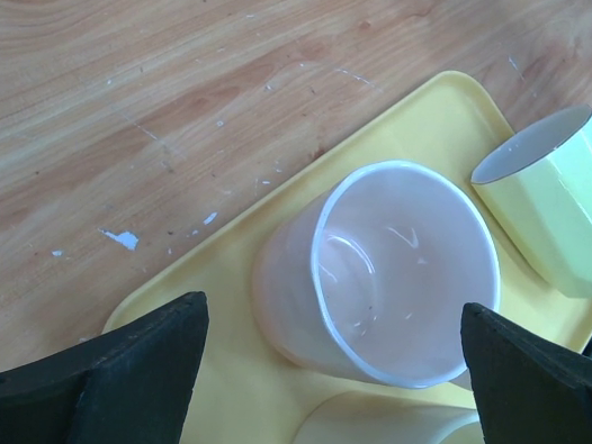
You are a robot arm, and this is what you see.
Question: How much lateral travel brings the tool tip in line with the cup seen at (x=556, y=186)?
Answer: Should be 12.6cm right.

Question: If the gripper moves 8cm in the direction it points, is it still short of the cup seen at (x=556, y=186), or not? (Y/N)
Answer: Y

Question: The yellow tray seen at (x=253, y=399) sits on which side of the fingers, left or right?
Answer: That's left.

